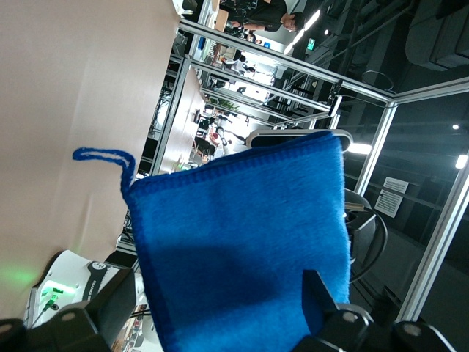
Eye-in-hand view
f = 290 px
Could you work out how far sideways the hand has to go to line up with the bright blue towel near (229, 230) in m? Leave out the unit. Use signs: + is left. -0.006
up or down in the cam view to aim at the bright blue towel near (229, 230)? up
